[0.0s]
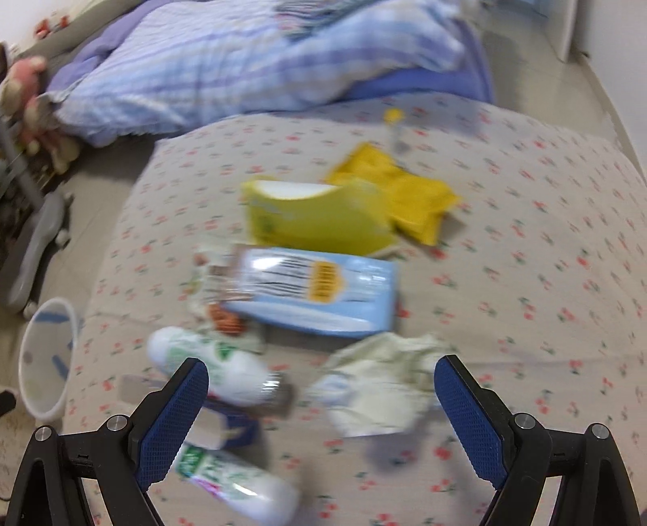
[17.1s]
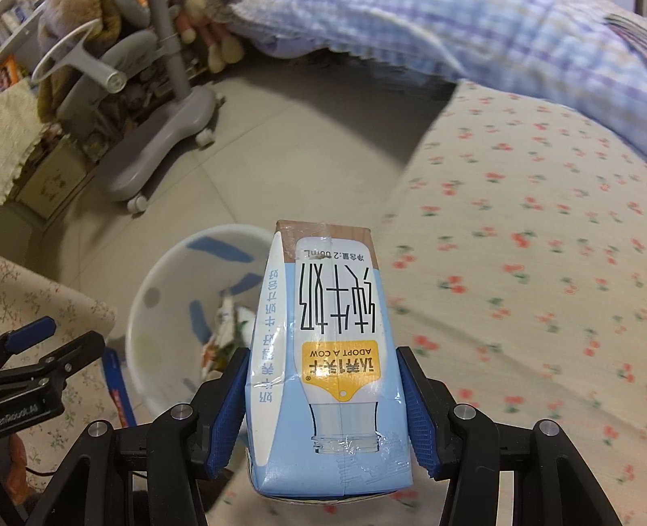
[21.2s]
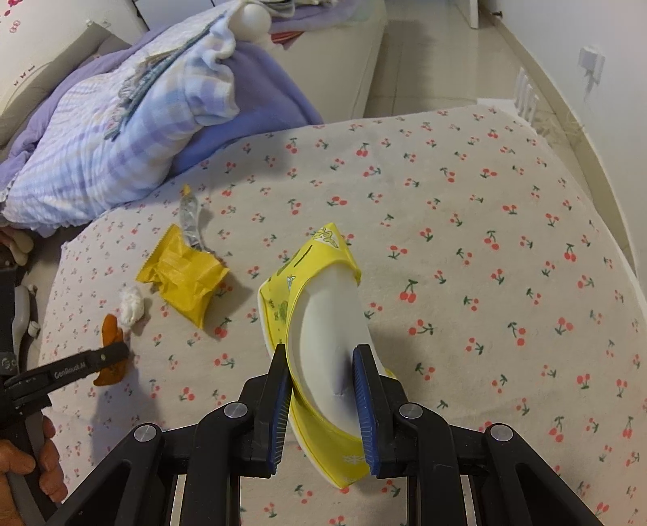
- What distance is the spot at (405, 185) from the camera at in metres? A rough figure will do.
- Looking through the camera, the spot at (405, 185) is about 0.27 meters away.
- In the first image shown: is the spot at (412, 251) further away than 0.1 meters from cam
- yes
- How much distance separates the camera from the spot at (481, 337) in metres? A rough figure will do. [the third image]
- The spot at (481, 337) has a depth from the camera of 0.19 meters.
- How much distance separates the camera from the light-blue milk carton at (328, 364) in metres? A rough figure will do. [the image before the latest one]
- The light-blue milk carton at (328, 364) sits 0.08 meters from the camera.
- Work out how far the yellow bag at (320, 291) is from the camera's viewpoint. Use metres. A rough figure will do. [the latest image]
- The camera depth at the yellow bag at (320, 291) is 0.10 meters.
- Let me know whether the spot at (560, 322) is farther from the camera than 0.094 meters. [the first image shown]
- yes
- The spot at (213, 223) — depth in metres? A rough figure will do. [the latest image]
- The camera is separated from the spot at (213, 223) by 0.30 meters.
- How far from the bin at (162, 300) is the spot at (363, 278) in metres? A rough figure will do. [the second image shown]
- The direct distance between the spot at (363, 278) and the bin at (162, 300) works out to 0.26 meters.
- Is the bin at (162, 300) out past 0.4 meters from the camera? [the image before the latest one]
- no
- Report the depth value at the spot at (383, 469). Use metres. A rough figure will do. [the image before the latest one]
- The spot at (383, 469) has a depth from the camera of 0.07 meters.
